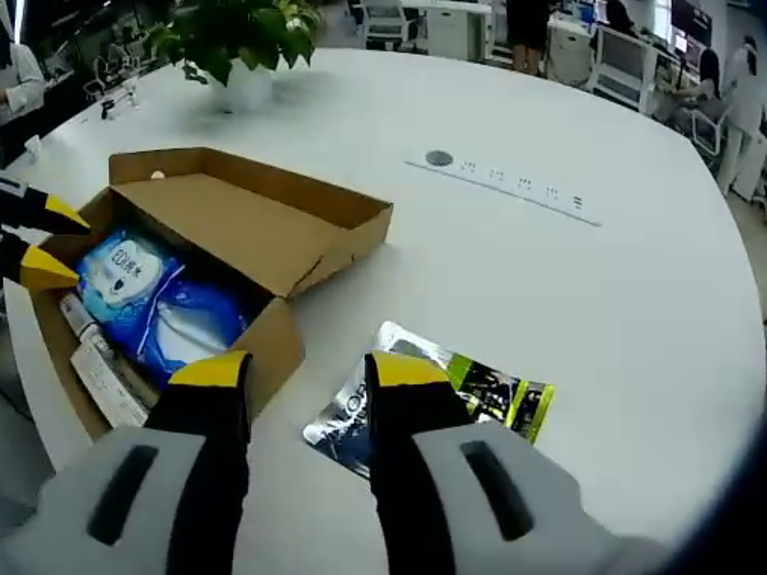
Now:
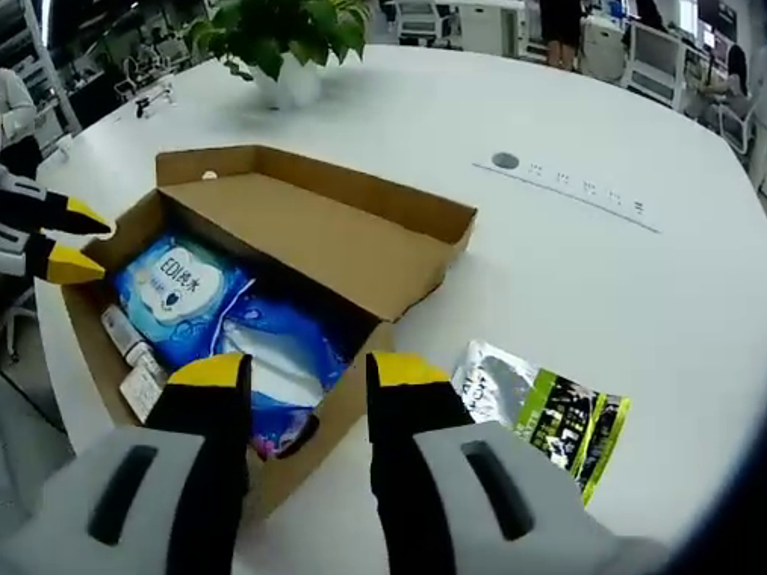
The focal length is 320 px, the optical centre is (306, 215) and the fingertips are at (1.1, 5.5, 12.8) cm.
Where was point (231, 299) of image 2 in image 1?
[164, 282]
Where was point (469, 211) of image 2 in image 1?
[383, 205]
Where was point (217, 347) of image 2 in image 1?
[152, 324]
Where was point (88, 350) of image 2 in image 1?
[48, 334]
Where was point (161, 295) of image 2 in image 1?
[110, 282]
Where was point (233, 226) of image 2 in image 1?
[172, 220]
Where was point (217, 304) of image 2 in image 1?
[153, 287]
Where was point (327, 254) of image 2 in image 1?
[244, 243]
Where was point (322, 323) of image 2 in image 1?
[236, 301]
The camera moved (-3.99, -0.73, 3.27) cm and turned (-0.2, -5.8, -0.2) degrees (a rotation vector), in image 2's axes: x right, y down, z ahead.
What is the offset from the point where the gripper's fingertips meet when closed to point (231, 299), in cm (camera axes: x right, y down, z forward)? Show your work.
Same point in image 1: (164, 282)
Lens distortion: too large to triangulate
Estimated depth: about 23.7 cm
Right of the camera: about -5.8 cm
Down from the camera: about 6.5 cm
From the fingertips = (right, down, depth) - fingertips = (-5.8, 6.5, 23.7) - (1.1, 5.5, 12.8) = (-6.9, 1.0, 10.9) cm
Between the fingers? no
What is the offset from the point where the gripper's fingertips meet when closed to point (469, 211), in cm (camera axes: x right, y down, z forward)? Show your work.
Same point in image 1: (383, 205)
Lens distortion: too large to triangulate
Estimated depth: about 25.9 cm
Right of the camera: about 14.6 cm
Down from the camera: about -0.4 cm
From the fingertips = (right, down, depth) - fingertips = (14.6, -0.4, 25.9) - (1.1, 5.5, 12.8) = (13.5, -5.9, 13.1) cm
Between the fingers? no
